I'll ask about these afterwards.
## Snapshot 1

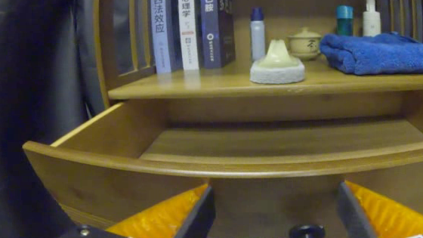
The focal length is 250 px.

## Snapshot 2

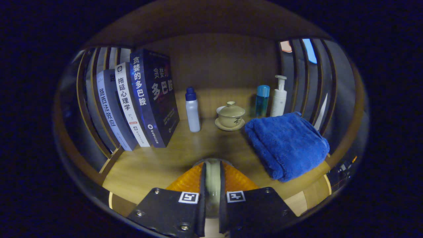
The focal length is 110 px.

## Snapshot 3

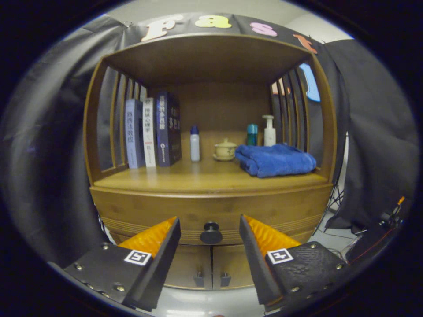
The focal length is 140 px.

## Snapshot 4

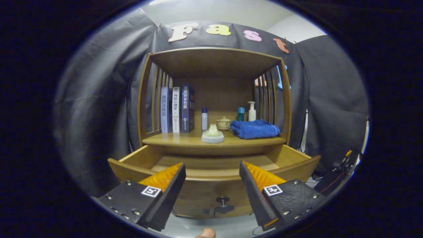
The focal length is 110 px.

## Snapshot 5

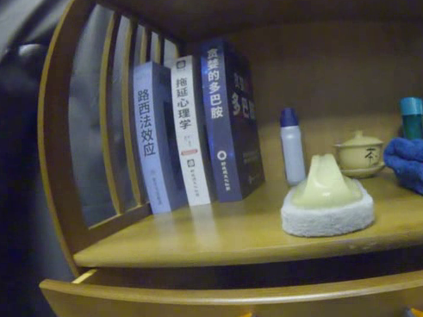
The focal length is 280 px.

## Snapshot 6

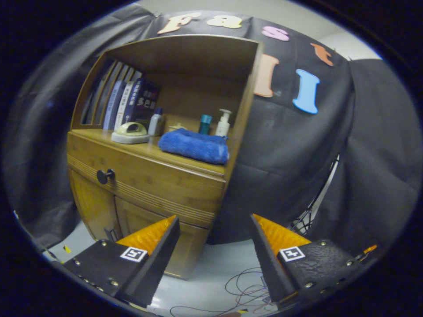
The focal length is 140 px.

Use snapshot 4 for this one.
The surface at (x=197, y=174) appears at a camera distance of 0.336m.
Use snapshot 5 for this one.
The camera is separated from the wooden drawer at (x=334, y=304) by 0.114m.
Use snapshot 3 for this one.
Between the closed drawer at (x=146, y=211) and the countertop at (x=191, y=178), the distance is 0.125m.
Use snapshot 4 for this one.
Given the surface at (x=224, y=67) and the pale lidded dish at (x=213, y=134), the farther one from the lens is the surface at (x=224, y=67).
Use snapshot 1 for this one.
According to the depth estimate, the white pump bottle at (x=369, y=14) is 0.448m from the camera.
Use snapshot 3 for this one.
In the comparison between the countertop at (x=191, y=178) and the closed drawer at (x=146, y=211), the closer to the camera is the closed drawer.
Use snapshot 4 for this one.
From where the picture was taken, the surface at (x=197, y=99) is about 0.675m away.
